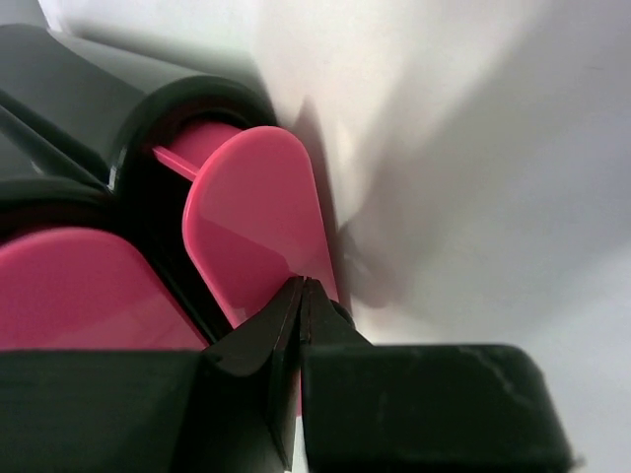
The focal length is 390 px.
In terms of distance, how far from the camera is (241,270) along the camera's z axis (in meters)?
0.116

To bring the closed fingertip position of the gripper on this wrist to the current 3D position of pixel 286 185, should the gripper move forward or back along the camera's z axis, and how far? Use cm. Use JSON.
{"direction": "back", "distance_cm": 3.0}

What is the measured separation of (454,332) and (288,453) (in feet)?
0.303

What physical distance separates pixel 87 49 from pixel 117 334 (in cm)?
11.2

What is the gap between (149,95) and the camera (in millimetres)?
109

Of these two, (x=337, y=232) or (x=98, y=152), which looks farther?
(x=337, y=232)

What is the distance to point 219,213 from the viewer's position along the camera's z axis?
10.3cm

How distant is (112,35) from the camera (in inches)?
7.73

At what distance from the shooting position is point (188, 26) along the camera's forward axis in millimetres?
141

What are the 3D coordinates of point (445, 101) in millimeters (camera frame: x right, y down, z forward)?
(29, -31, 88)

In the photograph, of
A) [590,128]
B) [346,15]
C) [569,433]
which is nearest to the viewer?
[590,128]

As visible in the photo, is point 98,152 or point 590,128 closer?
point 590,128

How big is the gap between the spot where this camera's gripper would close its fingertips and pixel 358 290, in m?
0.046

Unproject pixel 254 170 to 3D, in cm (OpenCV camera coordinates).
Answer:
(-1.8, -1.8, 10.8)

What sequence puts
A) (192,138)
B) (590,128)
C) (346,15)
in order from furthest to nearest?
(192,138) → (346,15) → (590,128)

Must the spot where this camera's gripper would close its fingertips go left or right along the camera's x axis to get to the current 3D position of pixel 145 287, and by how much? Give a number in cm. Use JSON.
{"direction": "left", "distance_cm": 4.7}

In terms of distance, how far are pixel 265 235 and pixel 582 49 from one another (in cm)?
8.7

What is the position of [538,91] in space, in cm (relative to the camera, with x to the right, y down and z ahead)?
(4.2, -2.8, 7.3)

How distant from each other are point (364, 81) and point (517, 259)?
0.063m

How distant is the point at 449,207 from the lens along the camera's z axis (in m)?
0.109

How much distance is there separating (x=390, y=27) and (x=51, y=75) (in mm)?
128

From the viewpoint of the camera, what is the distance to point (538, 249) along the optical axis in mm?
96

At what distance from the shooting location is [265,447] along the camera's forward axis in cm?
6.6

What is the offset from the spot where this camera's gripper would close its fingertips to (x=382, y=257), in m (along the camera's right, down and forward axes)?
(0.031, -0.010, 0.003)

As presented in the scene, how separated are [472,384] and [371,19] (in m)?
0.084

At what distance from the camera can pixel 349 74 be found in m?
0.103
